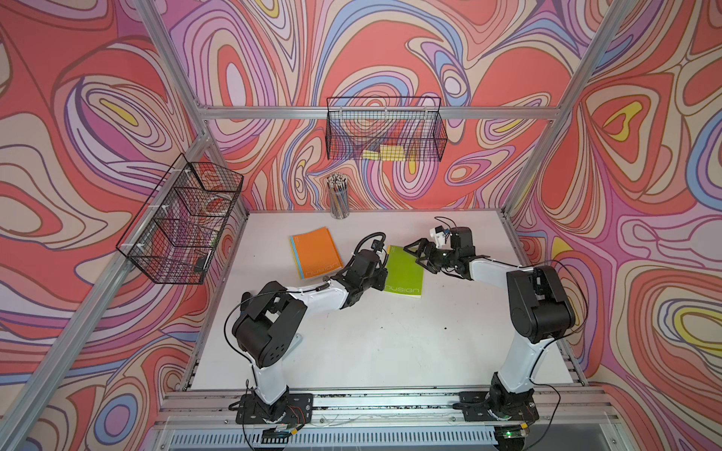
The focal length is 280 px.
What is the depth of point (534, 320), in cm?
51.0
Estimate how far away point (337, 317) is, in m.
0.92
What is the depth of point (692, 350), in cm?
56.2
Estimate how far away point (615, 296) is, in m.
0.73
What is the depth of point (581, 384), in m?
0.81
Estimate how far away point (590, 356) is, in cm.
82.5
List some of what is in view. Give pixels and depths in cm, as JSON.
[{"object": "remaining cream lined notebook", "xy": [315, 252], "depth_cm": 105.5}, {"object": "metal pen cup", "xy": [339, 190], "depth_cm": 108.9}, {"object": "yellow sticky notes", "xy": [393, 153], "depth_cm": 84.1}]
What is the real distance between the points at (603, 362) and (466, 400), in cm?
41.1
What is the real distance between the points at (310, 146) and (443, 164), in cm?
51.9
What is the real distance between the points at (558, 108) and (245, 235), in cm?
123.3
